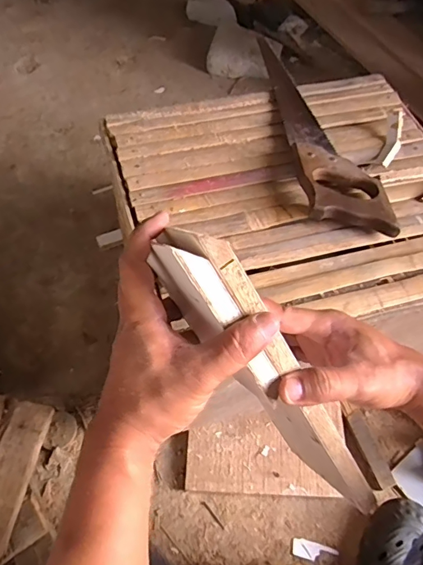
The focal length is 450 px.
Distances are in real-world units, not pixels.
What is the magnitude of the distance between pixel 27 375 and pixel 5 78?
0.923 meters

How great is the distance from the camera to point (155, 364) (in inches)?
10.43

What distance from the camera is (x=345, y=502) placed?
2.361 ft

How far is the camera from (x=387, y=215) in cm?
49.5

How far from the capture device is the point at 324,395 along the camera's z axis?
0.936 feet

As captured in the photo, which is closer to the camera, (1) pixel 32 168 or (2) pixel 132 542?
(2) pixel 132 542

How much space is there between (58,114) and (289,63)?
0.701m

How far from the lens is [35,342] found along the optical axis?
85.0 centimetres

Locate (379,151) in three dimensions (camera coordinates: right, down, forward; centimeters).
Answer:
(22.0, -17.1, 58.6)

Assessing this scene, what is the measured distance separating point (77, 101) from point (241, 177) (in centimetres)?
88.3

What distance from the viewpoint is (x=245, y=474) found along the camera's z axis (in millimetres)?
722

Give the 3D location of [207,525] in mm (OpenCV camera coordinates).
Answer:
(-6, 380, 701)

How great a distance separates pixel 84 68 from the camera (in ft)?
4.289

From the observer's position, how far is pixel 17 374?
81.0 cm

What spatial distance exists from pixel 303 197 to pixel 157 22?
3.967ft

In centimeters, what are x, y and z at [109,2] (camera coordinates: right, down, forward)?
(-34.5, -94.2, 150.7)

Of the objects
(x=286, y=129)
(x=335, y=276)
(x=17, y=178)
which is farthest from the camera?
(x=17, y=178)

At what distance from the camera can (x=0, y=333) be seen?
2.791 feet

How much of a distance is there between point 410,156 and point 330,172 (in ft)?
0.462

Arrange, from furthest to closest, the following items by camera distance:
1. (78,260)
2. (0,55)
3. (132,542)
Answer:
(0,55)
(78,260)
(132,542)

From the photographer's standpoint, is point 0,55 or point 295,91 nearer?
point 295,91

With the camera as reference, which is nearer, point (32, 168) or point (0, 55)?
point (32, 168)

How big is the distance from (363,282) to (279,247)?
0.313 feet
